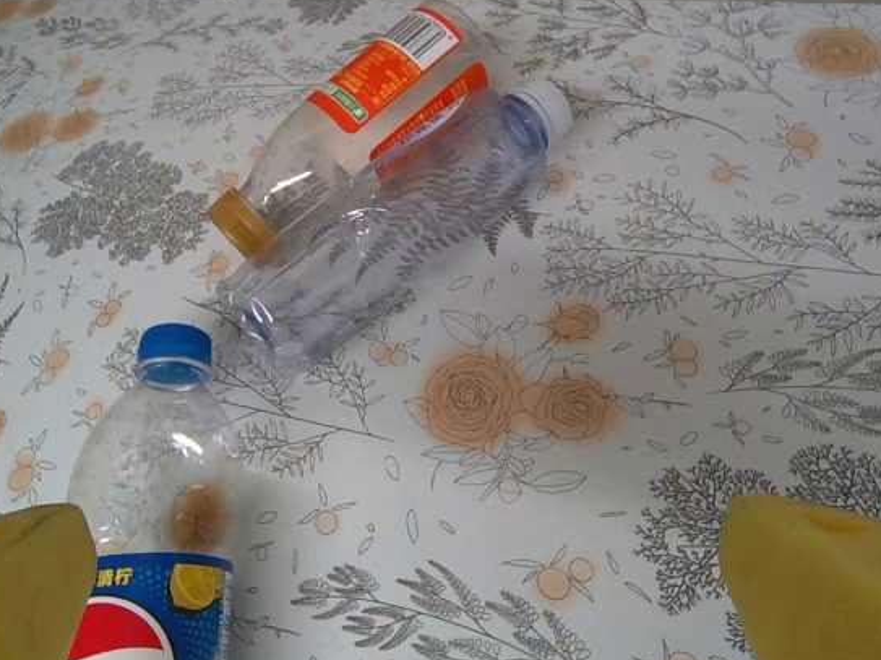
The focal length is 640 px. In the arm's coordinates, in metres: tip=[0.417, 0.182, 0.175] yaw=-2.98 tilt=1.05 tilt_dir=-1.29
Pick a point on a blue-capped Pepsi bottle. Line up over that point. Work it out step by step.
Blue-capped Pepsi bottle: pixel (151, 532)
Where the gripper would land: (495, 636)
Error right in the image ≈ -0.108 m
Error up in the image ≈ 0.029 m
Image right, in the arm's axes = (cos(yaw), sin(yaw)) = (cos(-2.98), sin(-2.98)) = (-0.987, -0.161)
Image up, in the arm's axes = (-sin(yaw), cos(yaw)) = (0.161, -0.987)
Move = error right · image right + error up · image up = -0.108 · (-0.987, -0.161) + 0.029 · (0.161, -0.987) = (0.111, -0.011) m
New position = tip + move = (0.417, 0.182) + (0.111, -0.011) = (0.528, 0.171) m
Distance to move = √(0.111² + (-0.011)²) = 0.112 m
Already lined up (within 0.02 m)? 0.112 ≥ 0.02, so no
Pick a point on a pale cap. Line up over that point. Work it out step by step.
Pale cap: pixel (550, 107)
Where the gripper would land: (495, 636)
Error right in the image ≈ 0.049 m
Error up in the image ≈ 0.210 m
Image right, in the arm's axes = (cos(yaw), sin(yaw)) = (cos(-2.98), sin(-2.98)) = (-0.987, -0.161)
Image up, in the arm's axes = (-sin(yaw), cos(yaw)) = (0.161, -0.987)
Move = error right · image right + error up · image up = 0.049 · (-0.987, -0.161) + 0.210 · (0.161, -0.987) = (-0.015, -0.215) m
New position = tip + move = (0.417, 0.182) + (-0.015, -0.215) = (0.402, -0.033) m
Distance to move = √((-0.015)² + (-0.215)²) = 0.216 m
Already lined up (within 0.02 m)? 0.216 ≥ 0.02, so no
